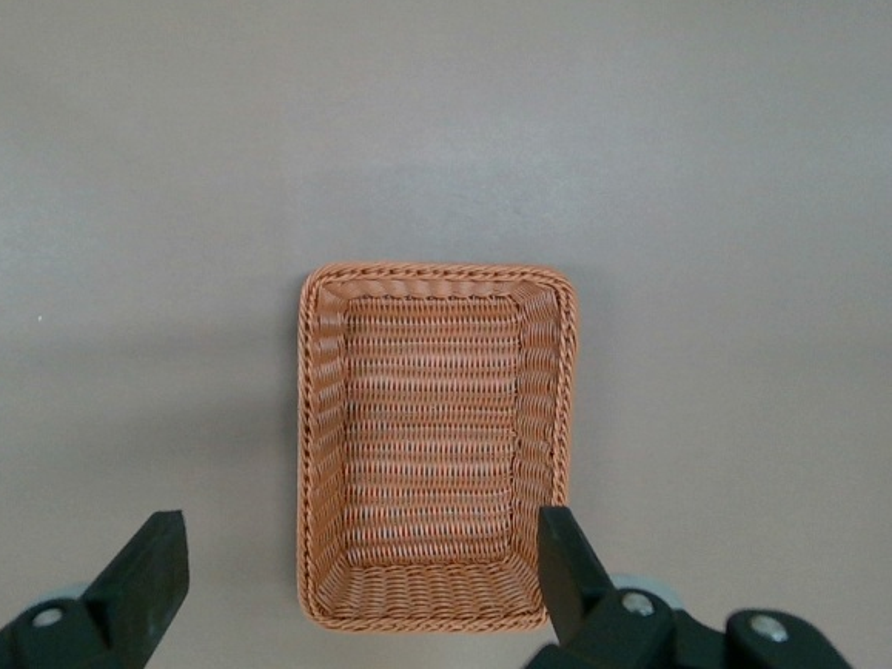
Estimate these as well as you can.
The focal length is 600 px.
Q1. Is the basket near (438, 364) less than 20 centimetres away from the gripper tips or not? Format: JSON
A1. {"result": false}

